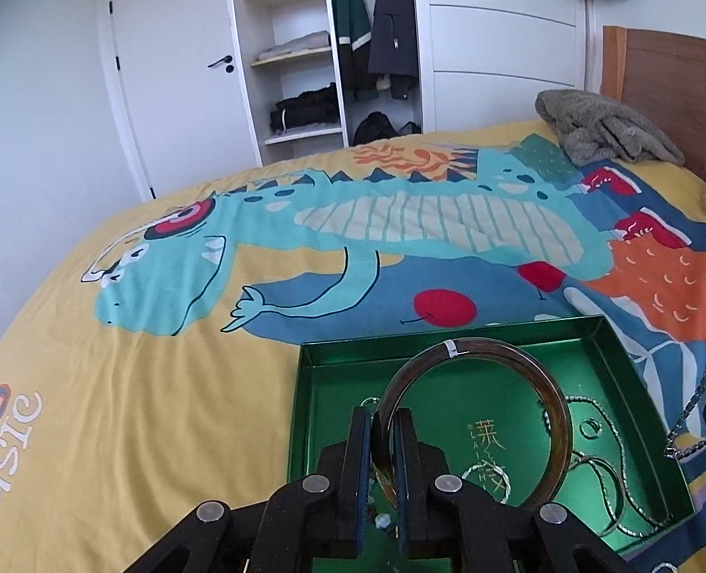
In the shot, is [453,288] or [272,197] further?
[272,197]

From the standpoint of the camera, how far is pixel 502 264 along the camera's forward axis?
39.0 cm

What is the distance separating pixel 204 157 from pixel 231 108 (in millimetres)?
366

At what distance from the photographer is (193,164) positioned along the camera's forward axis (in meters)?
1.95

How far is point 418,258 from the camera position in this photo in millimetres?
428

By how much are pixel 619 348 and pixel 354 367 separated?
0.26 meters

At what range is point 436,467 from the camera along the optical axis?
3.26 inches

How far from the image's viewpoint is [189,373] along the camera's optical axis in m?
0.33

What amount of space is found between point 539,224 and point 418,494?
1.667 ft

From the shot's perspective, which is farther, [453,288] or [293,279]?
[293,279]

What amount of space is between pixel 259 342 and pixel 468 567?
327 millimetres

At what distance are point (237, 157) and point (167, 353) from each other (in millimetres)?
1870

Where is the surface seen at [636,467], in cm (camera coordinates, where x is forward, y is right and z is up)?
(17.6, 23.2, -14.2)

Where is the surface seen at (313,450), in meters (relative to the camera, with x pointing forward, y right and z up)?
(0.246, -0.033, -0.128)

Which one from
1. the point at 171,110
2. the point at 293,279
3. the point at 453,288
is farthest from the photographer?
the point at 171,110

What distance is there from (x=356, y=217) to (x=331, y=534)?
51.2cm

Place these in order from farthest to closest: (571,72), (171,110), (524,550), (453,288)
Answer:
1. (171,110)
2. (571,72)
3. (453,288)
4. (524,550)

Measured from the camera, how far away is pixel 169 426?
276 mm

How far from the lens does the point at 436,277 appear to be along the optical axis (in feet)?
1.29

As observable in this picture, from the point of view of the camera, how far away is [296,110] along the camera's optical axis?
139.6 centimetres

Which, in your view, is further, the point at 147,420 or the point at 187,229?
the point at 187,229

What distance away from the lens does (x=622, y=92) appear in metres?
0.78

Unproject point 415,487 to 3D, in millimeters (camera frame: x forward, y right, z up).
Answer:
(73, 15, -50)
